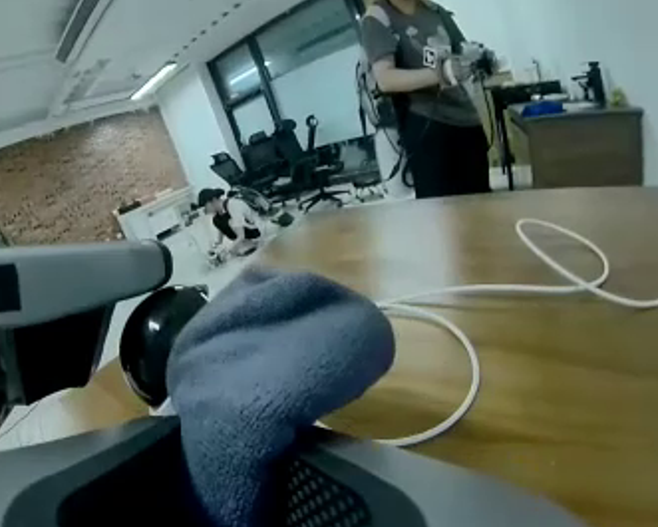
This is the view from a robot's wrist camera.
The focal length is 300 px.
Give the depth of point [187, 142] relative to the camera. Use meters. Round it. Digits only. 4.9
please estimate depth for point [152, 124]
Use meters. Round it. Digits only. 4.7
i need the depth for point [100, 28]
Use meters. Round it. Digits only. 1.9
Camera distance of point [98, 229], in meters? Round it. Digits only. 3.9
